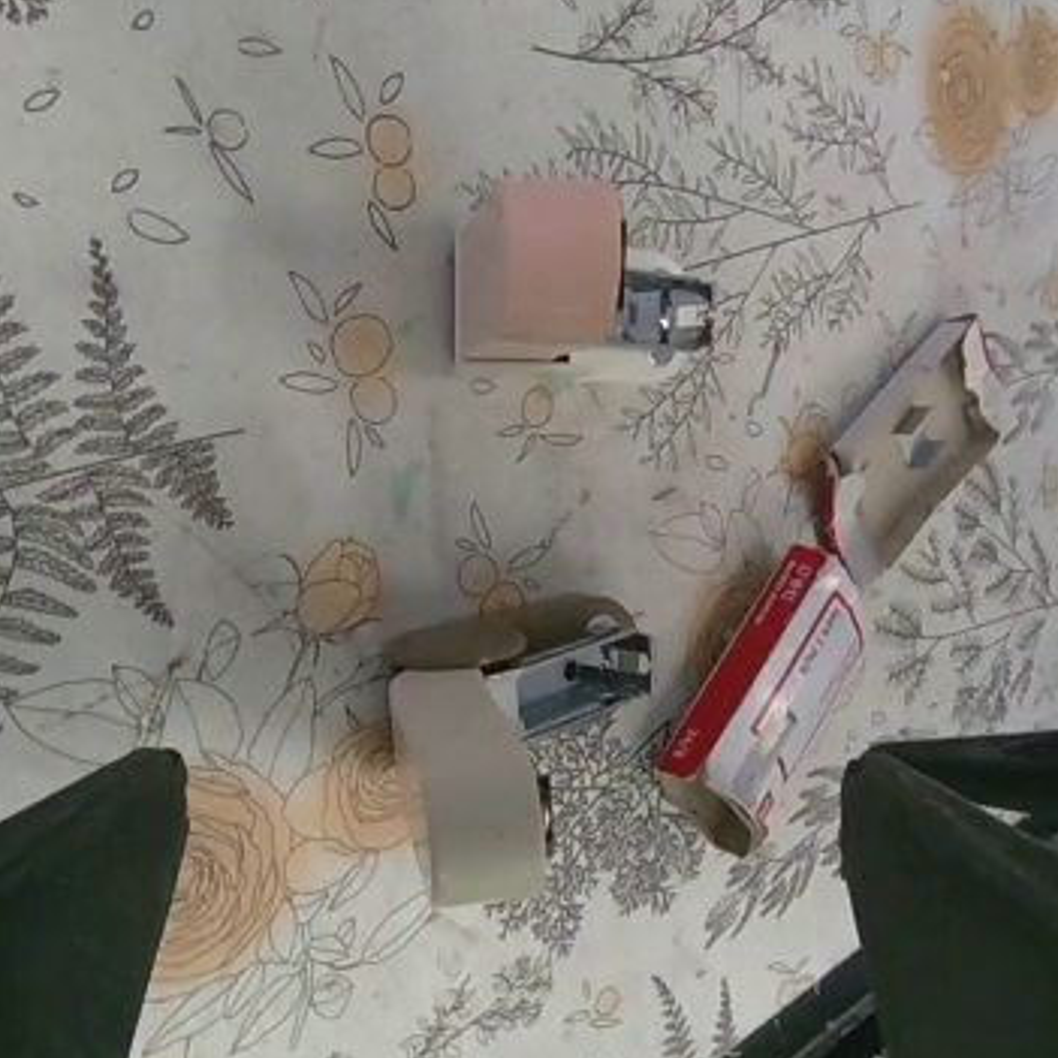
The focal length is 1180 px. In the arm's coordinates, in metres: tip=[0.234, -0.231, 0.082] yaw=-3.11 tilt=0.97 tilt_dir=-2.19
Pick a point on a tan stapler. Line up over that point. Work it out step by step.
Tan stapler: at (483, 761)
Spot straight below the gripper: (232, 682)
Offset right in the image ~ 0.006 m
Offset up in the image ~ -0.002 m
Image right, in the arm's axes = (cos(yaw), sin(yaw)) = (cos(-3.11), sin(-3.11)) = (-1.000, -0.032)
Image up, in the arm's axes = (-sin(yaw), cos(yaw)) = (0.032, -1.000)
Move = offset right * image right + offset up * image up = 0.006 * (-1.000, -0.032) + (-0.002) * (0.032, -1.000) = (-0.006, 0.002) m
New position = tip + move = (0.234, -0.231) + (-0.006, 0.002) = (0.228, -0.229) m
Length of the move = sqrt((-0.006)**2 + 0.002**2) = 0.006 m
Lined up before the move (within 0.02 m)? 0.006 < 0.02, so yes
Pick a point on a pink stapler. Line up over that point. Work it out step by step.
Pink stapler: at (544, 272)
Spot straight below the gripper: (232, 682)
Offset right in the image ~ 0.012 m
Offset up in the image ~ 0.063 m
Image right, in the arm's axes = (cos(yaw), sin(yaw)) = (cos(-3.11), sin(-3.11)) = (-1.000, -0.032)
Image up, in the arm's axes = (-sin(yaw), cos(yaw)) = (0.032, -1.000)
Move = offset right * image right + offset up * image up = 0.012 * (-1.000, -0.032) + 0.063 * (0.032, -1.000) = (-0.010, -0.063) m
New position = tip + move = (0.234, -0.231) + (-0.010, -0.063) = (0.224, -0.294) m
Length of the move = sqrt((-0.010)**2 + (-0.063)**2) = 0.064 m
Lined up before the move (within 0.02 m)? 0.064 >= 0.02, so no
